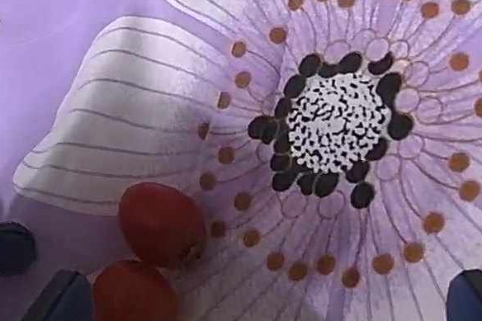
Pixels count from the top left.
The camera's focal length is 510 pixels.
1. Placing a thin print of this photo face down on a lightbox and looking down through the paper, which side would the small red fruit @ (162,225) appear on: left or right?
right
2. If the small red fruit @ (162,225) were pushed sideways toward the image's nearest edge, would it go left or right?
left
